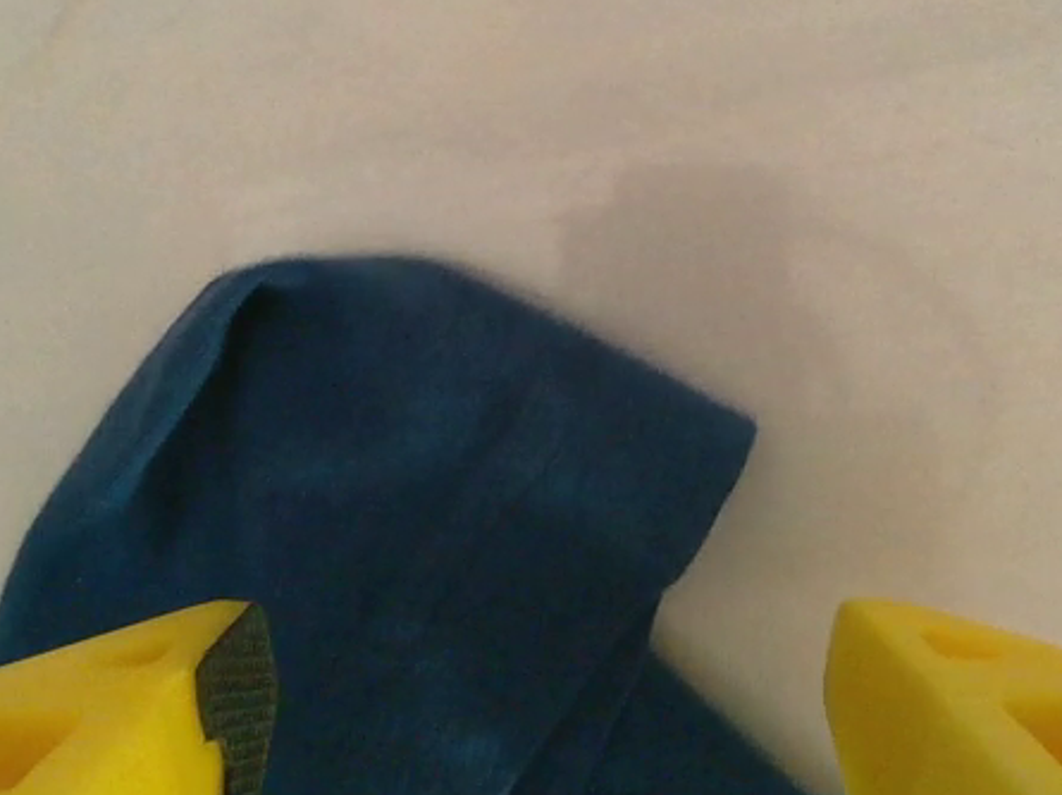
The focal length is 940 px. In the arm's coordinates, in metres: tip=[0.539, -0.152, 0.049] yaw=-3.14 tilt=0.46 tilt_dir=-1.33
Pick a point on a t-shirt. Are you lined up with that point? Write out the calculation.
T-shirt: at (411, 543)
Going straight down, the gripper lands at: (560, 604)
Error right in the picture ≈ -0.017 m
Error up in the picture ≈ 0.007 m
Picture right, in the arm's axes = (cos(yaw), sin(yaw)) = (cos(-3.14), sin(-3.14)) = (-1.000, -0.002)
Picture up, in the arm's axes = (-sin(yaw), cos(yaw)) = (0.002, -1.000)
Move = error right · picture right + error up · picture up = -0.017 · (-1.000, -0.002) + 0.007 · (0.002, -1.000) = (0.017, -0.007) m
Goal = tip + move = (0.539, -0.152) + (0.017, -0.007) = (0.556, -0.159) m
Length of the move = √(0.017² + (-0.007)²) = 0.018 m
Lined up (within 0.02 m)? 0.018 < 0.02, so yes
